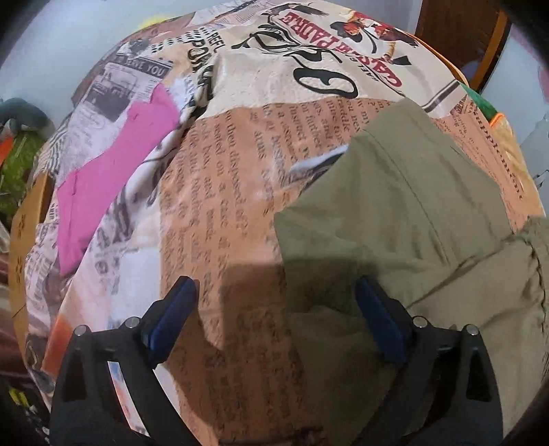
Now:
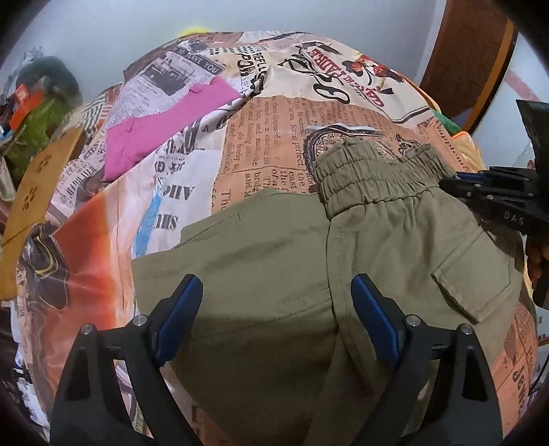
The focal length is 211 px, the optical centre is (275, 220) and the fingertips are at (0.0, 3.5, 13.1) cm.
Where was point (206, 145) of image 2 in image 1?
[140, 238]
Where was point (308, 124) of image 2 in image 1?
[293, 160]
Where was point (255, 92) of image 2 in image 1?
[200, 107]
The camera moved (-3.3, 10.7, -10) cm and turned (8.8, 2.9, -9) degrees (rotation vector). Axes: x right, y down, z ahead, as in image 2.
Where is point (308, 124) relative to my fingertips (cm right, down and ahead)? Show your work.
In image 1: (293, 160)
Lens distortion: too large to triangulate
Estimated depth ~ 25.2 cm
Right of the camera ~ 4.2 cm
Down from the camera ~ -12.5 cm
Offset = (right, down, depth) - fingertips = (4.2, -12.5, 25.2) - (0.0, 3.5, 13.1) = (4.2, -16.0, 12.1) cm
Between the fingers? no
